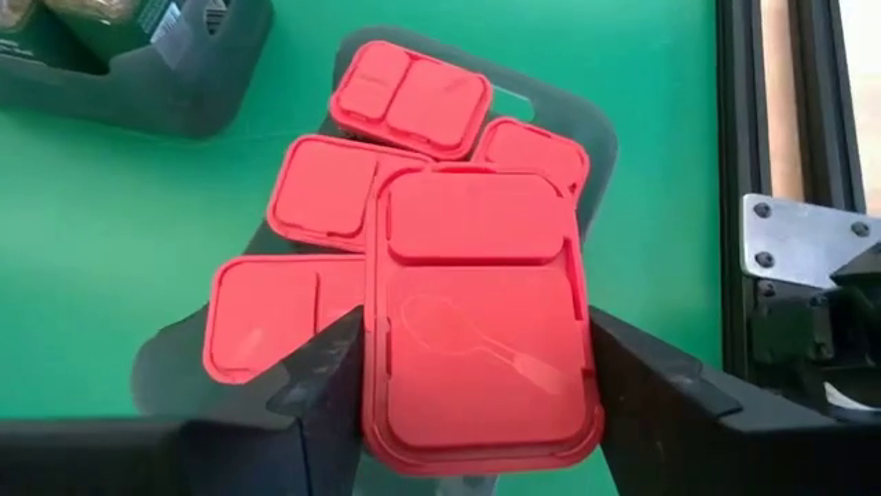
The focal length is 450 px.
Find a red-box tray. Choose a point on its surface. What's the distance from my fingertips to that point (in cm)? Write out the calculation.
Where the fingertips would meet: pixel (485, 324), depth ≈ 10.9 cm
Red-box tray: pixel (410, 102), depth ≈ 19.5 cm
Ahead = object depth - fingertip depth = 19.5 - 10.9 = 8.6 cm
Right of the fingertips ≈ -2.4 cm
Down from the fingertips ≈ -8.2 cm
Straight-line distance = √(ahead² + right² + down²) = √(8.6² + (-2.4)² + (-8.2)²) = 12.1 cm
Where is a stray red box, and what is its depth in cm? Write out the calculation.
Pixel: (518, 145)
Edge pixels: (482, 135), (587, 175)
Apparent size = √((587 - 482)² + (175 - 135)²) = 112 px
Actual size ≈ 4.9 cm
Distance from the camera = focal length · actual size / apparent size = 450 · 4.9 / 112 = 19.7 cm
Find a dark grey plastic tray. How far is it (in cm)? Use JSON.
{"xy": [170, 91], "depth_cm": 23.8}
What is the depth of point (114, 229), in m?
0.262
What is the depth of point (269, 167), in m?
0.279
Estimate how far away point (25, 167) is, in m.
0.272
